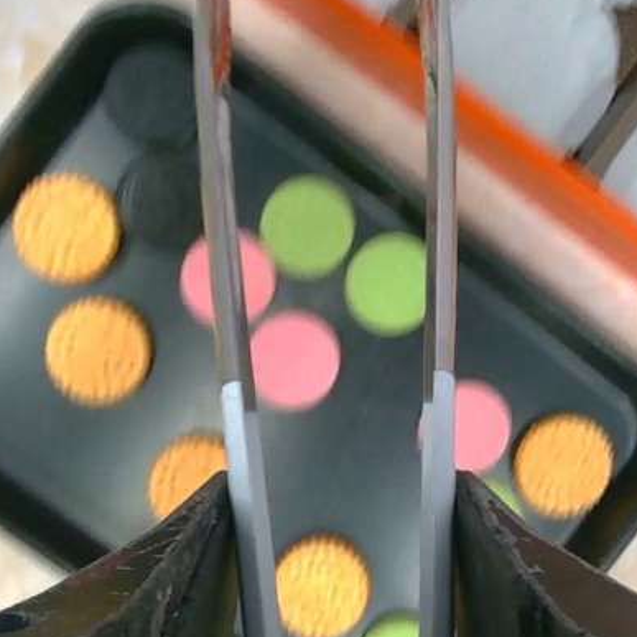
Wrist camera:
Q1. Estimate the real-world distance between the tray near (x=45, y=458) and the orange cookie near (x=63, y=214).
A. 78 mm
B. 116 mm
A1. B

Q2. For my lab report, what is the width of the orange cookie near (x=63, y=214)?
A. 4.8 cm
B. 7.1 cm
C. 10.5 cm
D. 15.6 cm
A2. A

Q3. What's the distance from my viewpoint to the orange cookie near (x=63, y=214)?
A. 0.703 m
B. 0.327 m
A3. B

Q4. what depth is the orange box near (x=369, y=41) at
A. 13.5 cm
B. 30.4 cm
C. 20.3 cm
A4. B

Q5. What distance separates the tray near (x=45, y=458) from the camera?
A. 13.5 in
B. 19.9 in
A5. A

